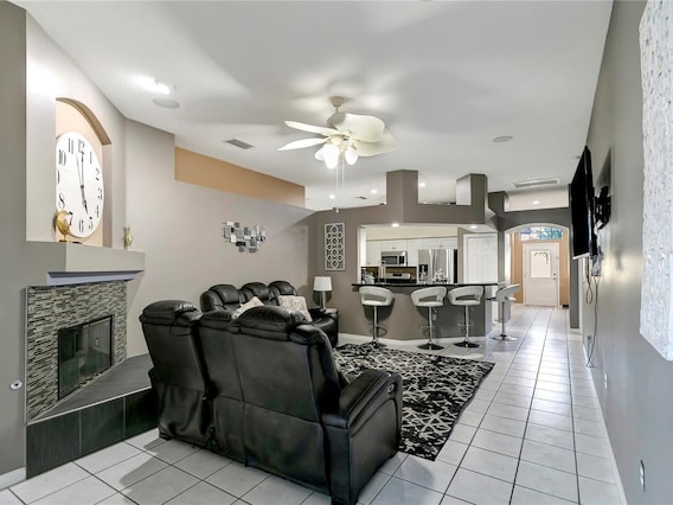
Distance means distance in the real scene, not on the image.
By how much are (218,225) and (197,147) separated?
1.14 m

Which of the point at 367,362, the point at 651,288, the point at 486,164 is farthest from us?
the point at 486,164

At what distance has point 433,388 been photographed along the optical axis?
12.5ft

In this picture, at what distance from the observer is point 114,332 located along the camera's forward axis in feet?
11.7

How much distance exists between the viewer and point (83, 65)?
9.59 feet

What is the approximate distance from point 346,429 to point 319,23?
2603 mm

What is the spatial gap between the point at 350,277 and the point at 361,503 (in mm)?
4613

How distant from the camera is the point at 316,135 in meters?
4.43

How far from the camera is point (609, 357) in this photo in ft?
8.92

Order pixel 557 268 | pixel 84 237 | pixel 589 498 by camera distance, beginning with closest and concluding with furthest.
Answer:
pixel 589 498 < pixel 84 237 < pixel 557 268

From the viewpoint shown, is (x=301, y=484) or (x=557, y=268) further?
(x=557, y=268)

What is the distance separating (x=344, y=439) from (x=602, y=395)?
8.41 ft

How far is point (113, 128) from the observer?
11.9ft

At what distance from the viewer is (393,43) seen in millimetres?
2615

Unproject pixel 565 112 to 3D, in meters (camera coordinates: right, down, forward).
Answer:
(2.48, -1.52, 3.80)

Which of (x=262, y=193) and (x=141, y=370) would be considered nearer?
(x=141, y=370)

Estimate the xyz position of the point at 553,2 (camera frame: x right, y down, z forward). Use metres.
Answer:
(1.38, -1.59, 2.24)

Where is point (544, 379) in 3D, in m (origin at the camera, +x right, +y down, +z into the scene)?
(2.46, 1.51, 4.16)

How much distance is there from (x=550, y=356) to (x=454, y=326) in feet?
4.85

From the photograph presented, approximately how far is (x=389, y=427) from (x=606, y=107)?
2.88 meters

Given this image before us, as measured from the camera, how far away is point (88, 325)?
3.08 m

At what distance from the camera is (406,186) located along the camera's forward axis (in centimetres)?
606

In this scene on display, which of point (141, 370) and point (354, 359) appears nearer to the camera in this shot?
point (141, 370)
